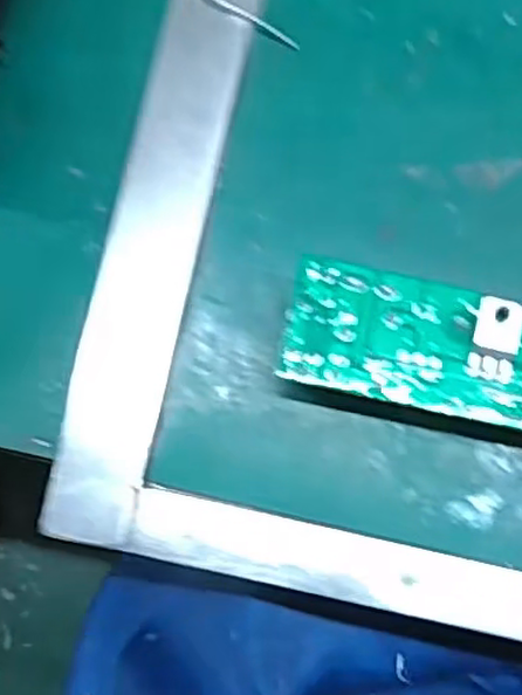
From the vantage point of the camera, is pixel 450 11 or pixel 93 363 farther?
pixel 450 11

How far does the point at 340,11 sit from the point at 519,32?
70mm

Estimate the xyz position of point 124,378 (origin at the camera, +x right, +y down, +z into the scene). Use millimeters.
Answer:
(-48, 13, 286)

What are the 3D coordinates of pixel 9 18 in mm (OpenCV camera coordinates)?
(-89, -116, 312)

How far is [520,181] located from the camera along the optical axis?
303 millimetres

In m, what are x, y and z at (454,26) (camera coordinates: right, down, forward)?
(0.077, -0.122, 0.315)

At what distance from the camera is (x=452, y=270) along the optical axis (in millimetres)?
298

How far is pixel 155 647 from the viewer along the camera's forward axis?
1.301ft

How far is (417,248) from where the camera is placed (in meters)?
0.300

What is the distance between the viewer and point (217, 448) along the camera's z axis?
0.936 feet

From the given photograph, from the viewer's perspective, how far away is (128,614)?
0.420 m

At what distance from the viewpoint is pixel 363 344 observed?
265 millimetres

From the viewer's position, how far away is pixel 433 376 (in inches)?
10.31

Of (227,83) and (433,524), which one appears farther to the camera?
(227,83)

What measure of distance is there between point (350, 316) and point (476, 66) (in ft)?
0.398

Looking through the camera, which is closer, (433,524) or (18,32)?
(433,524)

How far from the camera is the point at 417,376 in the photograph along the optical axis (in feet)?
0.861

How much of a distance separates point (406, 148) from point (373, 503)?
138 millimetres

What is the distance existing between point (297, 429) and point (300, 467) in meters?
0.014

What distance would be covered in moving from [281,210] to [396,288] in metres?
0.061

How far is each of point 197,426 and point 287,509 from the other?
0.149 feet
